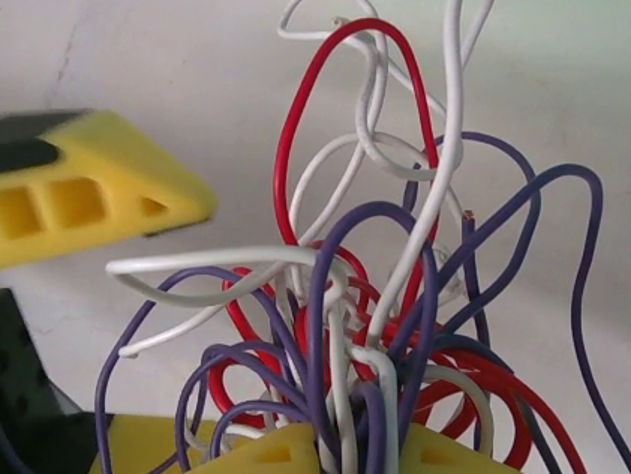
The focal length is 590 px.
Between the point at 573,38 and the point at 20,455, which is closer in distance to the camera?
the point at 20,455

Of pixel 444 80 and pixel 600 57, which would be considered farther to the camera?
pixel 444 80

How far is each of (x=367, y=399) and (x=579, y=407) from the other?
0.17 metres

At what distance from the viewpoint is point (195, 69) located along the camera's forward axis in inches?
14.87

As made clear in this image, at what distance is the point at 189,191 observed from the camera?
0.451 feet

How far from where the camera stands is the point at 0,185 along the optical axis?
12.4cm

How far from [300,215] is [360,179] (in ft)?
0.12

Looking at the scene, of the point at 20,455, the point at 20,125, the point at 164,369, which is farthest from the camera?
the point at 164,369

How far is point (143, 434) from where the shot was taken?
190 mm

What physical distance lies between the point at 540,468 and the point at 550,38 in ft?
0.58

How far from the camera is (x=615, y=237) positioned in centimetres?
21.5

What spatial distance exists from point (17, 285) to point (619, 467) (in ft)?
1.34

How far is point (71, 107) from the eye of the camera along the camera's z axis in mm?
452

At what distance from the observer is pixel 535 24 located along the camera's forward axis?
25.2cm

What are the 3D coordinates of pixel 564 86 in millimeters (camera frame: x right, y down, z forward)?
(103, -63, 239)

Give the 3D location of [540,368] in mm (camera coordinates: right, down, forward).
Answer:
(87, 50, 221)

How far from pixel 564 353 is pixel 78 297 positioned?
30.7 centimetres

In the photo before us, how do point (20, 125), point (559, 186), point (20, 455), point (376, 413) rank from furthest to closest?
1. point (559, 186)
2. point (20, 455)
3. point (20, 125)
4. point (376, 413)

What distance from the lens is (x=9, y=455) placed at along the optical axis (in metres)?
0.17

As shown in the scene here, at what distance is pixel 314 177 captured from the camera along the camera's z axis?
305 mm

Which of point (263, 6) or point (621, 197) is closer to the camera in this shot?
point (621, 197)

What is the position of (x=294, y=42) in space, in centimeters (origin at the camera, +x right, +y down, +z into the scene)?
(-1.1, -10.9, 33.4)
